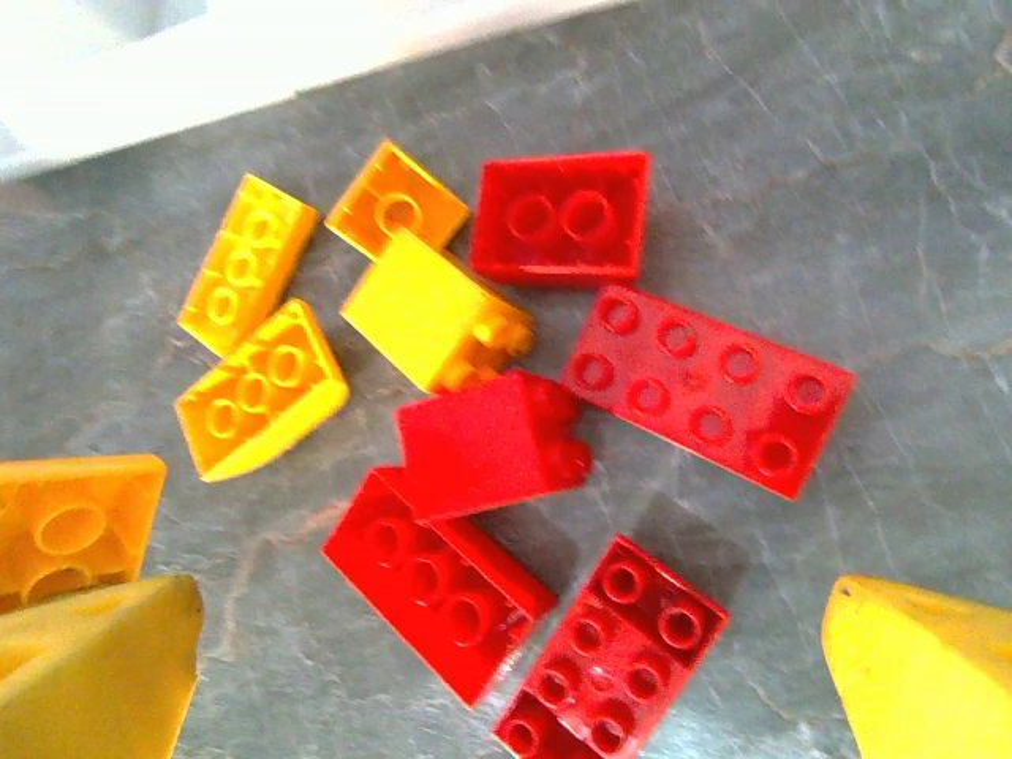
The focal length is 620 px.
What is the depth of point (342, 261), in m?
0.22
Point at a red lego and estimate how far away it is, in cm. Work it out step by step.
Pixel: (445, 584)
Edges: (351, 505), (512, 652)
Apparent size = sqrt((512 - 351)^2 + (652 - 505)^2) = 218 px
True size: about 6.2 cm
Depth = focal length * true size / apparent size = 620 * 6.2 / 218 = 17.6 cm
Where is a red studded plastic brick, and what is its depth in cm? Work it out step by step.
Pixel: (739, 399)
Edges: (586, 325), (826, 439)
Apparent size = sqrt((826 - 586)^2 + (439 - 325)^2) = 266 px
True size: about 6.3 cm
Depth = focal length * true size / apparent size = 620 * 6.3 / 266 = 14.7 cm
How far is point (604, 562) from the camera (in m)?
0.15
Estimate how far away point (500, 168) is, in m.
0.17
